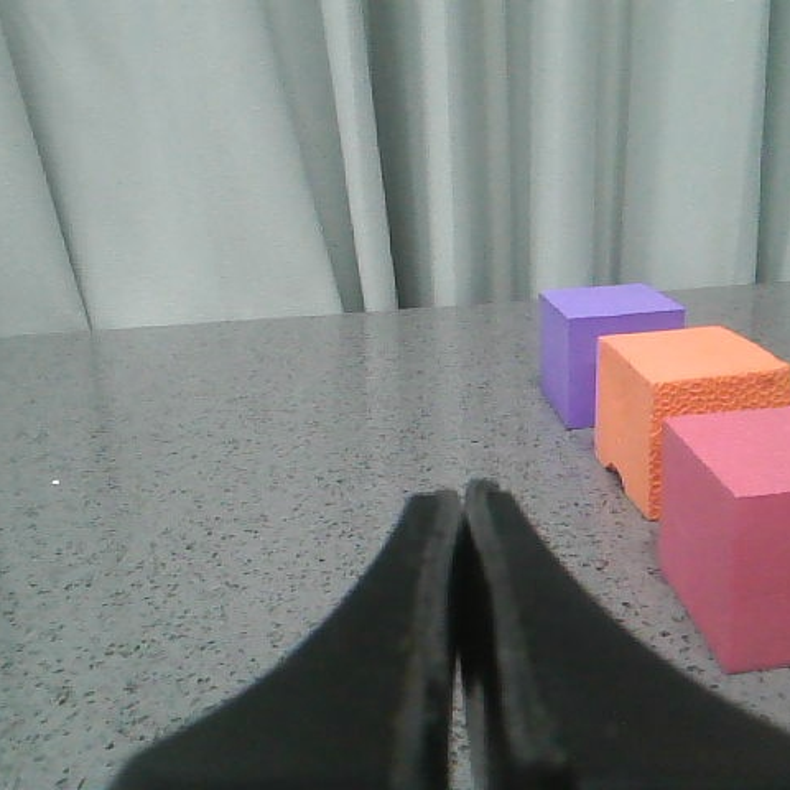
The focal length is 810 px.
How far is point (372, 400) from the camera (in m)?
0.47
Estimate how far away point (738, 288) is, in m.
0.68
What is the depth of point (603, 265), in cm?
71.4
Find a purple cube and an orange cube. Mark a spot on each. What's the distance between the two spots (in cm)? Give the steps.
Purple cube: at (576, 313), depth ≈ 40.8 cm
Orange cube: at (657, 377), depth ≈ 31.3 cm
Difference across the image ≈ 3.5 cm
Depth difference = 40.8 − 31.3 = 9.5 cm
Distance = √(difference across the image² + depth difference²) = √(3.5² + 9.5²) = 10.1 cm
